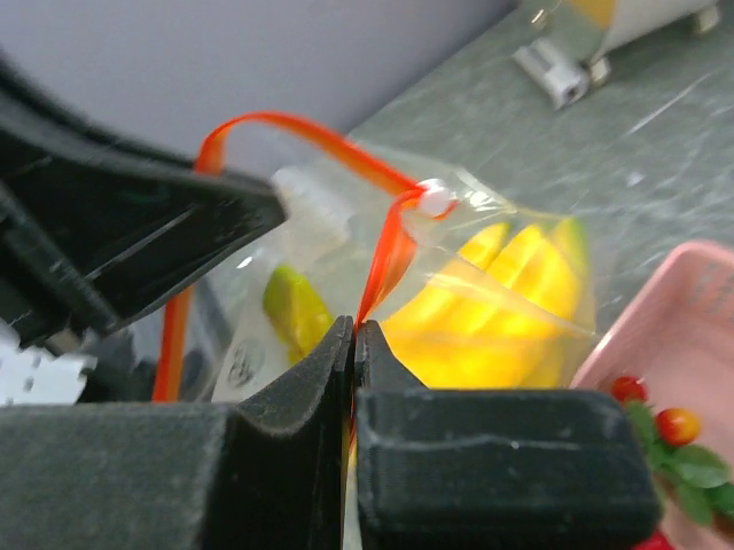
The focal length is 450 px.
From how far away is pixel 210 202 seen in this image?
16.7 cm

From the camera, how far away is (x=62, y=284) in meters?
0.146

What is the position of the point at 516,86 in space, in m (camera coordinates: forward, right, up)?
(0.563, 0.177, 0.233)

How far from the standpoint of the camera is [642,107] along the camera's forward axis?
484mm

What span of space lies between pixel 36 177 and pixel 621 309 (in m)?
0.410

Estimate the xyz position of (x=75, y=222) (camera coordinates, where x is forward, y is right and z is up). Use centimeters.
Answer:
(14.7, -9.9, 1.6)

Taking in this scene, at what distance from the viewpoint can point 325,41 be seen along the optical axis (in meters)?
0.565

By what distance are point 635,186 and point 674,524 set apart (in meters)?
0.296

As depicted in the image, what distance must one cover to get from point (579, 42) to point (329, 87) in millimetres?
310

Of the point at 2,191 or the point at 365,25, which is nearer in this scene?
the point at 2,191

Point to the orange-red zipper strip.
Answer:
(384, 258)

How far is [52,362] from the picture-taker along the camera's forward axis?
0.343 meters

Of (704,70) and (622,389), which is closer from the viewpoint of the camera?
(622,389)

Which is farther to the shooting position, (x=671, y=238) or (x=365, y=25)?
(x=365, y=25)

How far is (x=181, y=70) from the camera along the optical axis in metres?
0.501

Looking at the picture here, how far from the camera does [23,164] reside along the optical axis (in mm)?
132

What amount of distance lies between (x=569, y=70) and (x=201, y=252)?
495 millimetres

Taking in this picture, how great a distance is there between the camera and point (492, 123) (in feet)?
1.795
